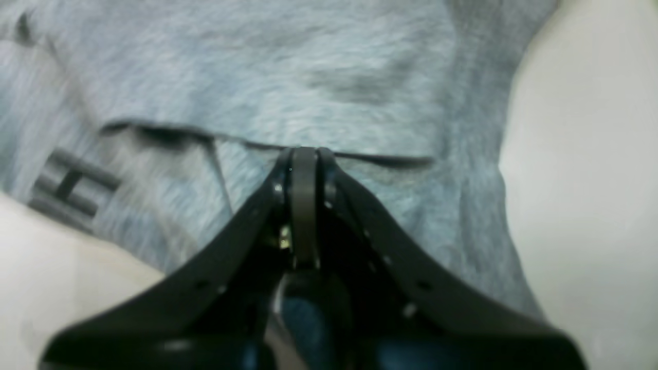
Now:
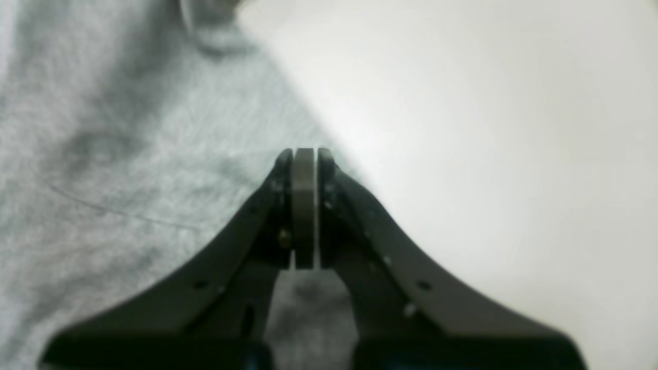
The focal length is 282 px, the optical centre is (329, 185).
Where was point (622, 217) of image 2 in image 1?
out of view
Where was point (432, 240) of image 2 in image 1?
out of view
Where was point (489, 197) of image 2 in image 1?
out of view
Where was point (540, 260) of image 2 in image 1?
out of view
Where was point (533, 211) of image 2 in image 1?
out of view
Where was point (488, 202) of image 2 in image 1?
out of view
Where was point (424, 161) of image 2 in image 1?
out of view
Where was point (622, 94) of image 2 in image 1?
out of view
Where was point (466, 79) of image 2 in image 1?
out of view
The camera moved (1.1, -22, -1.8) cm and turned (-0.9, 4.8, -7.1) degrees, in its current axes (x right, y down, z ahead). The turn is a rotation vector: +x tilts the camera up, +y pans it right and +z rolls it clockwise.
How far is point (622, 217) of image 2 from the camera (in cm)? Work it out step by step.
In image 1: out of view, so can't triangulate
Depth ≈ 15.3 cm
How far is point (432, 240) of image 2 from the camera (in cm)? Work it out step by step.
In image 1: out of view, so can't triangulate
Depth ≈ 14.8 cm
